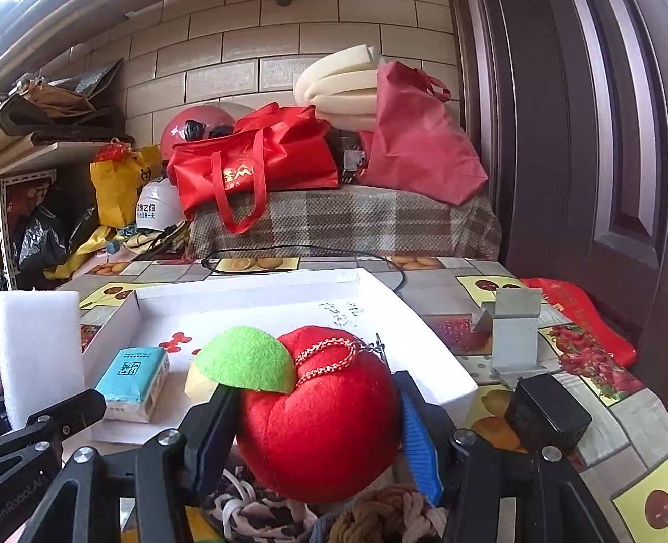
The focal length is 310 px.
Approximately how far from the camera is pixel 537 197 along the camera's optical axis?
61.6cm

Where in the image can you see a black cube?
(548,413)

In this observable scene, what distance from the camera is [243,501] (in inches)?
4.42

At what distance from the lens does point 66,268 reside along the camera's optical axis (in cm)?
77.8

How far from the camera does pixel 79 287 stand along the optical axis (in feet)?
1.508

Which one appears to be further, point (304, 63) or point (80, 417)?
point (304, 63)

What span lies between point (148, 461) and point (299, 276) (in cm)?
33.5

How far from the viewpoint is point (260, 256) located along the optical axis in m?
0.712

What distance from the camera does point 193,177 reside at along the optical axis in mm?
652

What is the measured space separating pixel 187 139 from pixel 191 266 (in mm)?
401

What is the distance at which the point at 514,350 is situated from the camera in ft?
0.870

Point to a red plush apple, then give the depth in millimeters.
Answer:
[321, 418], 87 millimeters

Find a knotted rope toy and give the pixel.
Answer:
[371,530]

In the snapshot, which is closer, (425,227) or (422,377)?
(422,377)

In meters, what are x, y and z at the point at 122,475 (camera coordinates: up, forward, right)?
(-0.052, 0.054, -0.055)

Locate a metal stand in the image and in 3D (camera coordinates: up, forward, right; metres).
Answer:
(515, 333), at (-0.057, 0.268, 0.181)

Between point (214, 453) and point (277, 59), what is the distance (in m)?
1.116

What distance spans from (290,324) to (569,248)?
2.329ft

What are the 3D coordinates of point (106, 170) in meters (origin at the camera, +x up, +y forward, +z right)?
(0.310, 0.694, -0.649)

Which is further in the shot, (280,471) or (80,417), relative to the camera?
(80,417)

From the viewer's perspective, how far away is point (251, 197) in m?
0.661
